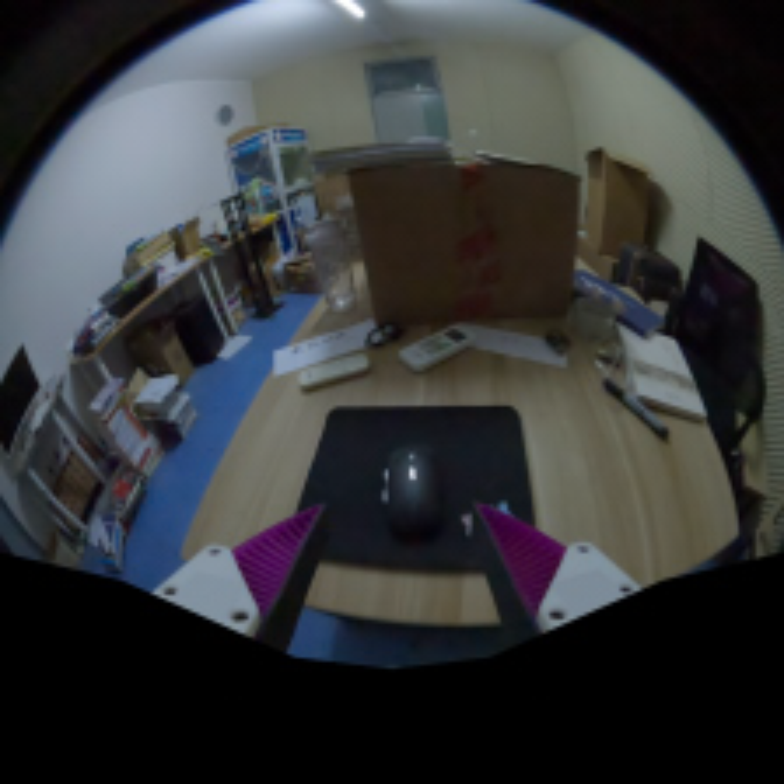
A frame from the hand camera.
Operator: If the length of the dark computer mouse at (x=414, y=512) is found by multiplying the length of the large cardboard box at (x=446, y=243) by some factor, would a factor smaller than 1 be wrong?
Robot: no
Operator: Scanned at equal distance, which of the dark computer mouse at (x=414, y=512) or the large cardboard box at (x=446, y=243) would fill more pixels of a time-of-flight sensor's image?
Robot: the large cardboard box
